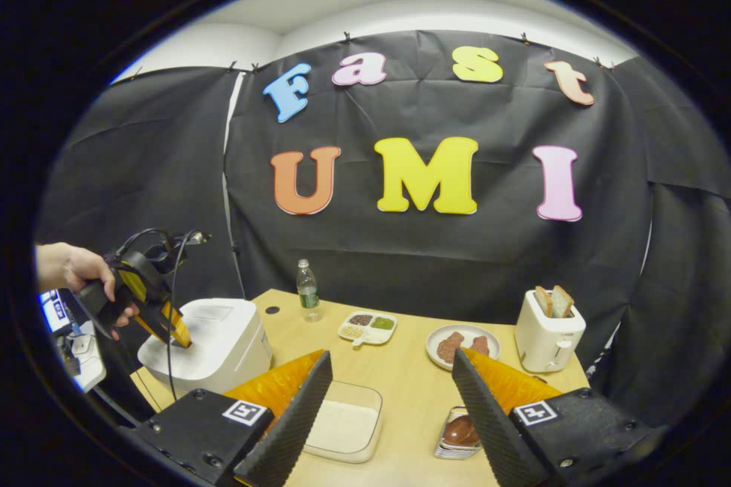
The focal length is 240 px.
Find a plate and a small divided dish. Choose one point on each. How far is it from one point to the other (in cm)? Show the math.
Plate: at (471, 332), depth ~ 67.1 cm
Small divided dish: at (365, 326), depth ~ 73.8 cm
Difference in the image plane ~ 32.7 cm
Depth difference = 73.8 - 67.1 = 6.7 cm
Total distance = sqrt(difference in the image plane**2 + depth difference**2) = sqrt(32.7**2 + 6.7**2) = 33.4 cm
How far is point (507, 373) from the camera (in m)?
0.106
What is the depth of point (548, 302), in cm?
47.7
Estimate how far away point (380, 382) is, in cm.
50.5
